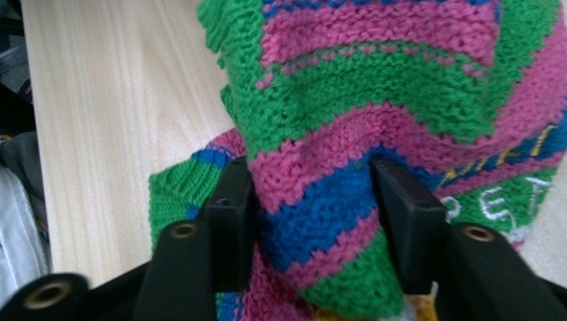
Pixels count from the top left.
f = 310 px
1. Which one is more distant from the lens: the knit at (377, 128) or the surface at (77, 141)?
The surface at (77, 141).
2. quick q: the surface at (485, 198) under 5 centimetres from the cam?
No.
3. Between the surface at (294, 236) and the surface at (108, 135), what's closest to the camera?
The surface at (294, 236).
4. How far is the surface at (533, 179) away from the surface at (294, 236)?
6.9 centimetres.
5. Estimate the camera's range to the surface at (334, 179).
8.1 centimetres.
